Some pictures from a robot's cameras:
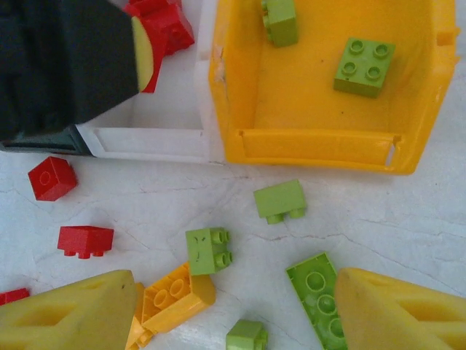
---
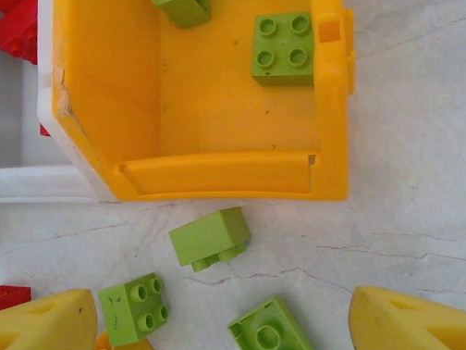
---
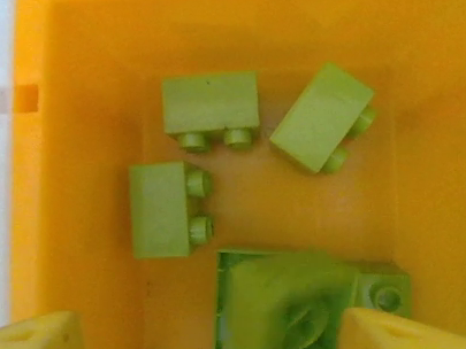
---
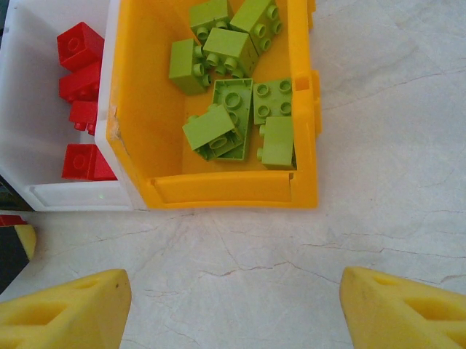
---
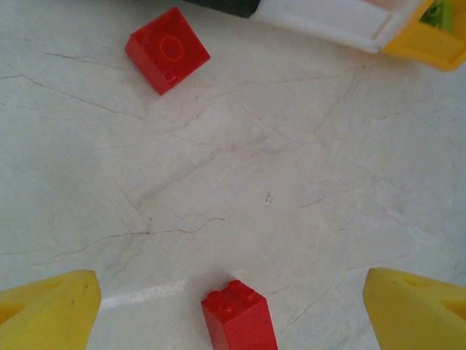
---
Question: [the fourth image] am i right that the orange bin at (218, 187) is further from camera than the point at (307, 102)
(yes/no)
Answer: Yes.

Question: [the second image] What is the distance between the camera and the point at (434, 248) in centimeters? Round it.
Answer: Its depth is about 18 centimeters.

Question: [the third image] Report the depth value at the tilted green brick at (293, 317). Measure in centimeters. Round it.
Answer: Depth: 14 centimeters.

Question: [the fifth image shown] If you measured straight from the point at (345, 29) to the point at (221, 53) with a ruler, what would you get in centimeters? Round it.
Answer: 9 centimeters or so.

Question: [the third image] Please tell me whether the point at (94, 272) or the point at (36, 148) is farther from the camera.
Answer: I'd go with the point at (94, 272).

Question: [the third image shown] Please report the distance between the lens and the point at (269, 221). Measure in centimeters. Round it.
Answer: Around 18 centimeters.

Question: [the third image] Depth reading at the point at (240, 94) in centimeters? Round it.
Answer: Looks like 15 centimeters.

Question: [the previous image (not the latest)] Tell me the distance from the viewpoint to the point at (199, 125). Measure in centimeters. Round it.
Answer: Roughly 19 centimeters from the viewpoint.

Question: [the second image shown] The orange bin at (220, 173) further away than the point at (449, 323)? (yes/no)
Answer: Yes.

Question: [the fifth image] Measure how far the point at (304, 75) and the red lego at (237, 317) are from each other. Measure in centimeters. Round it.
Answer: They're about 18 centimeters apart.

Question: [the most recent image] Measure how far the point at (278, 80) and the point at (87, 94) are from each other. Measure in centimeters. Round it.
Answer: Approximately 13 centimeters.

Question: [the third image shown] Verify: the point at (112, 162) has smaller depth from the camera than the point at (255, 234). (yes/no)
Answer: Yes.

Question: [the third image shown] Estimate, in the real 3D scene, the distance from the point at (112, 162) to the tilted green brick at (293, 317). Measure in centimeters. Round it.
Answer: That's roughly 8 centimeters.

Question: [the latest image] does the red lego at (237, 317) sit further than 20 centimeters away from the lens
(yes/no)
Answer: No.

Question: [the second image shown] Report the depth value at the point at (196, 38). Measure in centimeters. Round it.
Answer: Estimated at 22 centimeters.

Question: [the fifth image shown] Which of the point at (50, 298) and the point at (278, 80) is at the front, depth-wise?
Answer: The point at (50, 298) is nearer.

